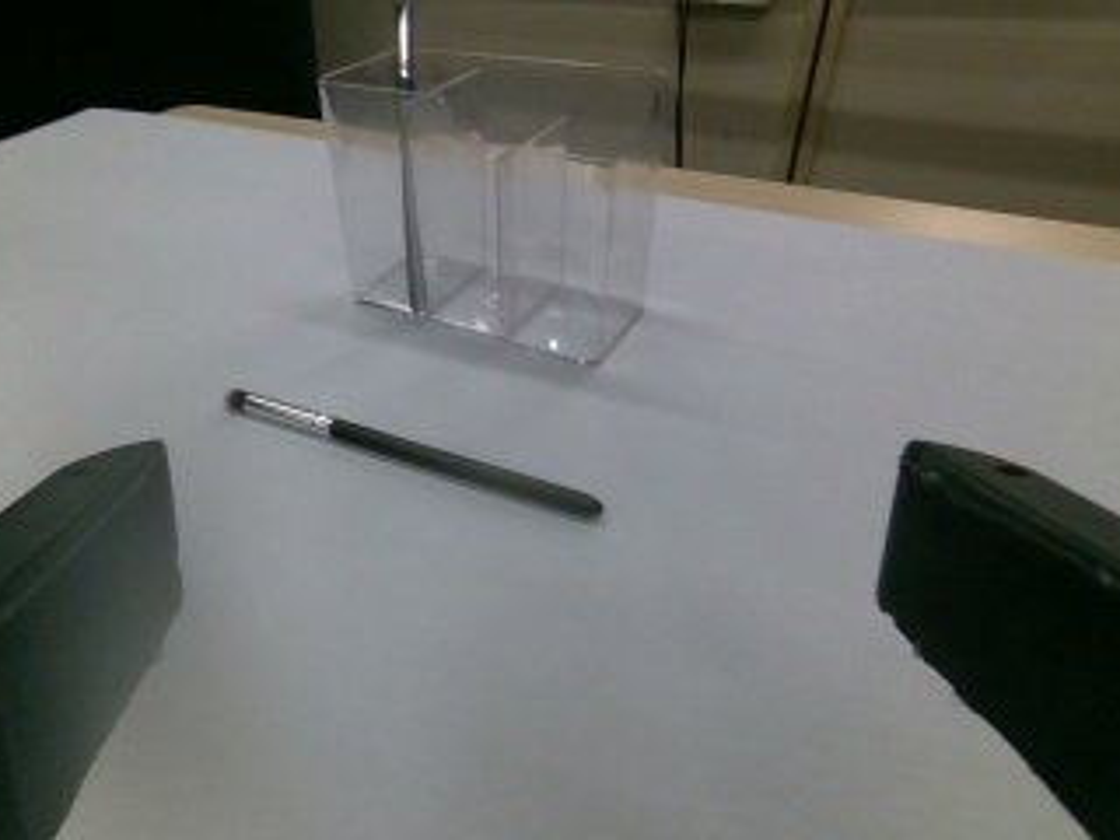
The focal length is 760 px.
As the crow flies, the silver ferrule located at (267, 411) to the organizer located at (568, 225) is 0.13 m.
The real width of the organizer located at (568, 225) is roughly 0.13 m.
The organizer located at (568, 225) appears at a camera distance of 0.27 m.
